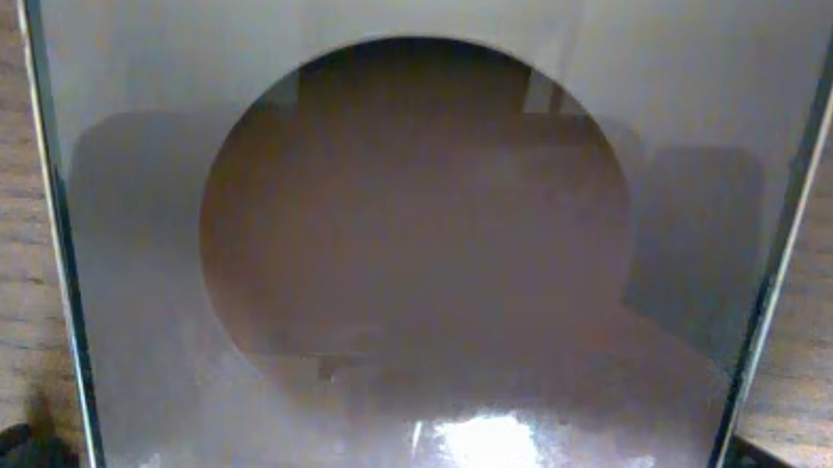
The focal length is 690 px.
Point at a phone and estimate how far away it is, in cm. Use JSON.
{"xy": [436, 71], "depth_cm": 6.8}
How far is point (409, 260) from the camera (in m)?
0.08
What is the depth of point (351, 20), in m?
0.07
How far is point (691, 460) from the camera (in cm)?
8.6
